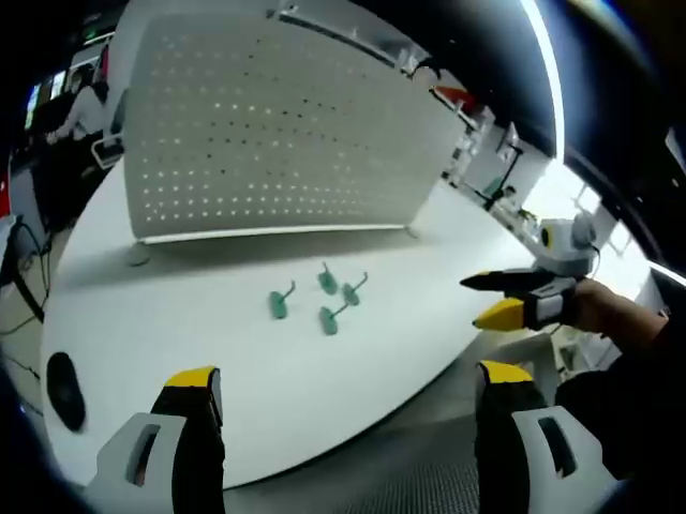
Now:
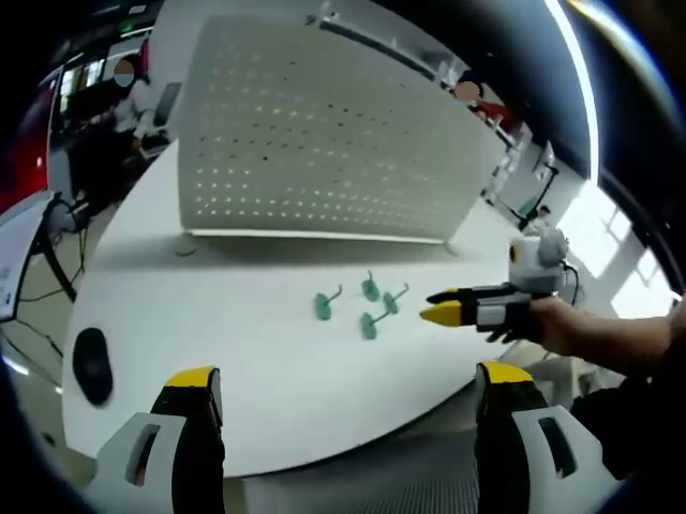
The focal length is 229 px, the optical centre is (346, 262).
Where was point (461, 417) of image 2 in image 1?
[434, 408]
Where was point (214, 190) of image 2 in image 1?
[162, 194]
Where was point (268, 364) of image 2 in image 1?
[229, 372]
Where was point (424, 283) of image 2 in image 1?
[386, 270]
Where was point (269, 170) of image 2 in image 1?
[215, 168]
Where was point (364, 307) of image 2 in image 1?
[322, 301]
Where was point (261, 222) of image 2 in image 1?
[211, 223]
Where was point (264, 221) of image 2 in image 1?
[214, 221]
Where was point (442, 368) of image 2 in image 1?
[411, 359]
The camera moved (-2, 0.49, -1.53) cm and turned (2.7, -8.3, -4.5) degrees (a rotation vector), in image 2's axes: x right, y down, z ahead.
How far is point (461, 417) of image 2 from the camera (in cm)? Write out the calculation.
Match in image 1: (434, 408)
Lens distortion: too large to triangulate
Depth ≈ 26.3 cm
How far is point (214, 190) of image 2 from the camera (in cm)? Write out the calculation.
Match in image 1: (162, 194)
Lens distortion: too large to triangulate
Depth ≈ 31.1 cm
